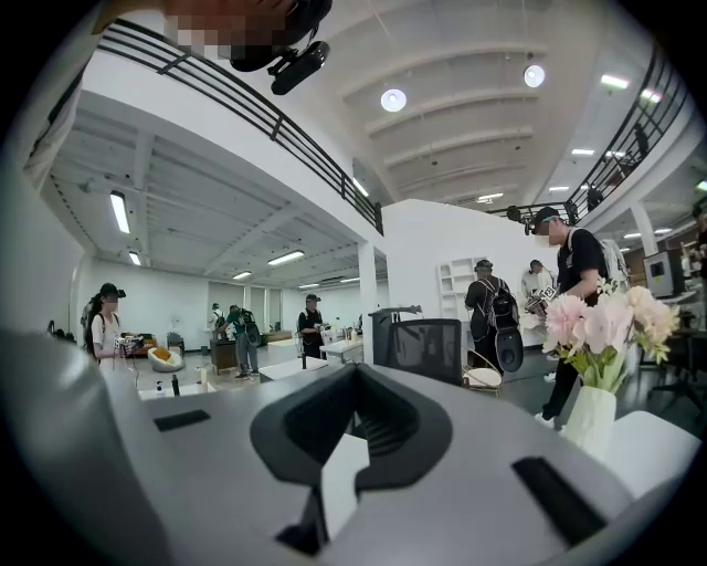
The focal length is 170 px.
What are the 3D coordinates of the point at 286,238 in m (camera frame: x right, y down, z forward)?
(-1.496, -0.987, 3.434)

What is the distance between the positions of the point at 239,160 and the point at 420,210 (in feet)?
12.52

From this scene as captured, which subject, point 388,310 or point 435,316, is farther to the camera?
point 435,316

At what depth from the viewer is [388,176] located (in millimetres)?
5763

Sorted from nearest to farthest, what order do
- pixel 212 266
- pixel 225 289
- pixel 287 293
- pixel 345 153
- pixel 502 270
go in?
1. pixel 502 270
2. pixel 345 153
3. pixel 212 266
4. pixel 225 289
5. pixel 287 293

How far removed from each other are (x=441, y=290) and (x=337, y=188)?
291.1cm

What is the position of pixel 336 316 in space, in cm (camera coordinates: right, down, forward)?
(-87.6, 153.9, 762.1)

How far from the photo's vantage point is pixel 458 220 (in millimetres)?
3279

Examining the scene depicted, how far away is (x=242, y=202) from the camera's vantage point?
83.07 inches

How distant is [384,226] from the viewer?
426.9 cm

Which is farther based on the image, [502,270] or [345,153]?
[345,153]

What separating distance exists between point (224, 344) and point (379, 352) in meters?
3.65

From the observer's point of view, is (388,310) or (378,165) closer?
(388,310)

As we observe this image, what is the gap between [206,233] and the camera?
2.71 meters

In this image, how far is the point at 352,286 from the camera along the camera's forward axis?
7.42 meters

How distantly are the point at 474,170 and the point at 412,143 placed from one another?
2.90 metres

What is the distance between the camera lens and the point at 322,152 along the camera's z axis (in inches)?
98.61

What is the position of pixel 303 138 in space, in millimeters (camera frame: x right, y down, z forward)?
(-863, -2400, 2199)

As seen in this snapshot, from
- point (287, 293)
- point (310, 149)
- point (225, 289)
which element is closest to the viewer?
point (310, 149)

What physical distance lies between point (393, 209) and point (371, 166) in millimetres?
1596

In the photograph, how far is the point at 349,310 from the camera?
738.9cm

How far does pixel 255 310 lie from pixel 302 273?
2925 mm

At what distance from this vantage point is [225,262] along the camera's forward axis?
4.30 metres
